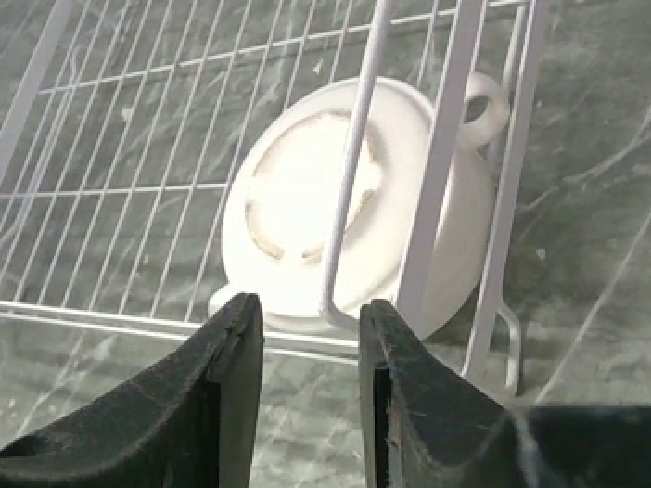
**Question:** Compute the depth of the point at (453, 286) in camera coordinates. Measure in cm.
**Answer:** It's roughly 26.4 centimetres from the lens.

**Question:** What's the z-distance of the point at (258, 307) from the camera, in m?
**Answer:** About 0.151 metres from the camera.

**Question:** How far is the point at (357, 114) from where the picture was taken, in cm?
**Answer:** Its depth is about 21.7 centimetres.

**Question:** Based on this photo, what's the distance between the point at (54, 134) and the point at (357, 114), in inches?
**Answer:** Around 17.7 inches.

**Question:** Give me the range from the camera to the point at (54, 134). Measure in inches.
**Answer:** Close to 23.5 inches.

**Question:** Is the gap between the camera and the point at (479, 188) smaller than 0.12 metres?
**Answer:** Nope.

